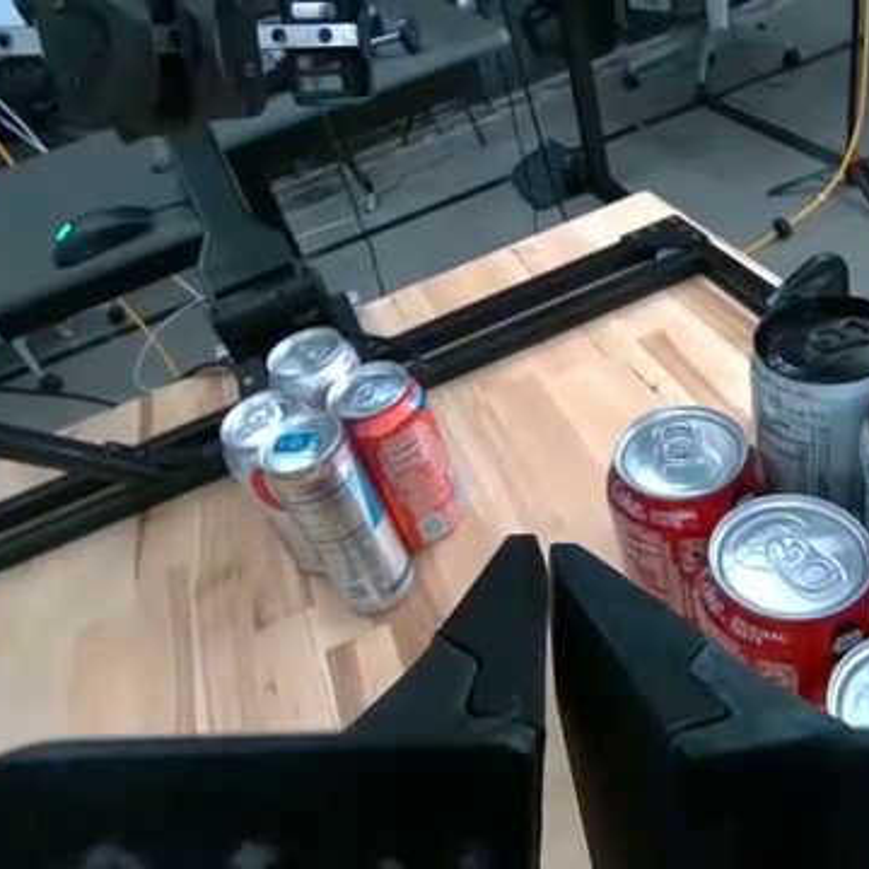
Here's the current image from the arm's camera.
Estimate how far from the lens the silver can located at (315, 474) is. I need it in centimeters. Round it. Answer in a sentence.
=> From where the picture was taken, the silver can located at (315, 474) is about 44 cm away.
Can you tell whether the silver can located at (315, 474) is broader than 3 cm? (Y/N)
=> Y
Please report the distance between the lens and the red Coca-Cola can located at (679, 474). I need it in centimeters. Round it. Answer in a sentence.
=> The red Coca-Cola can located at (679, 474) lies at roughly 31 cm from the camera.
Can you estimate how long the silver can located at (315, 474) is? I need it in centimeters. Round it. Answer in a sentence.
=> The overall length of the silver can located at (315, 474) works out to 14 cm.
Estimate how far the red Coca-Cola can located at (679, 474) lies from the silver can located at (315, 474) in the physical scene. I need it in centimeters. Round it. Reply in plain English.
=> Straight-line distance, the silver can located at (315, 474) to the red Coca-Cola can located at (679, 474): 22 cm.
